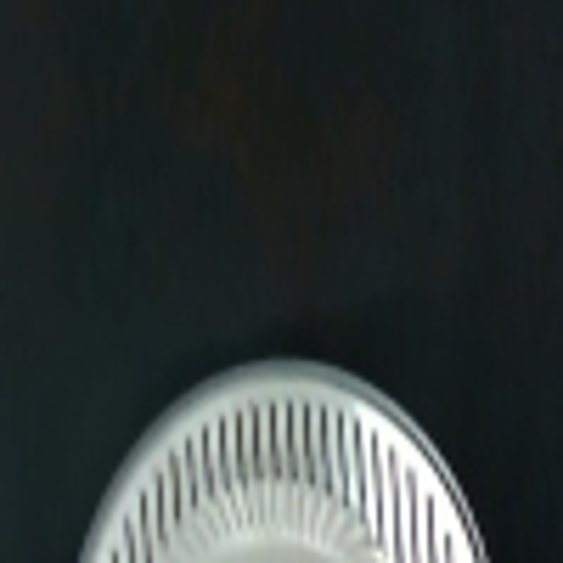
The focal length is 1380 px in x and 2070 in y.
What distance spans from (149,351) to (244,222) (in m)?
0.046

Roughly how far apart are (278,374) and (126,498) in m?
0.059

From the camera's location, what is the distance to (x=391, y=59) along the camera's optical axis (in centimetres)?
49.0

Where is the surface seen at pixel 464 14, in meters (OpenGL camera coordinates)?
(0.064, 0.062, -0.492)

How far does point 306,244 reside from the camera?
1.609ft

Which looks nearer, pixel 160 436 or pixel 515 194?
pixel 160 436

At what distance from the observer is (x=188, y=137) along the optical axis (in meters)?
0.485

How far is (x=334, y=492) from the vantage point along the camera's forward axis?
0.471 meters

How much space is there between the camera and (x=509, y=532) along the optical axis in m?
0.501

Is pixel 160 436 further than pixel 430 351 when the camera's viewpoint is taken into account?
No

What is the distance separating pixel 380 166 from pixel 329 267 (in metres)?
0.030

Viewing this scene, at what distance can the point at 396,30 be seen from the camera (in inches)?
19.30

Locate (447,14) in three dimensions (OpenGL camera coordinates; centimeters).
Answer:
(5.8, 6.2, -49.2)

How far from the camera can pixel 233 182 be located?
48.7cm

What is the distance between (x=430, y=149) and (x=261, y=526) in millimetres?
111

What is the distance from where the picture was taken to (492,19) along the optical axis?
1.618 feet

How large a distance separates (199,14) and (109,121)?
0.132ft

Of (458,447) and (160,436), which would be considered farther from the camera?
(458,447)

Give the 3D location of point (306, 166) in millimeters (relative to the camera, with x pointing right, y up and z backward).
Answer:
(9, 27, -489)

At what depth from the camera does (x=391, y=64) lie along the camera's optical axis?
1.610 ft

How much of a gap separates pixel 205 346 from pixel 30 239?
6.7 centimetres
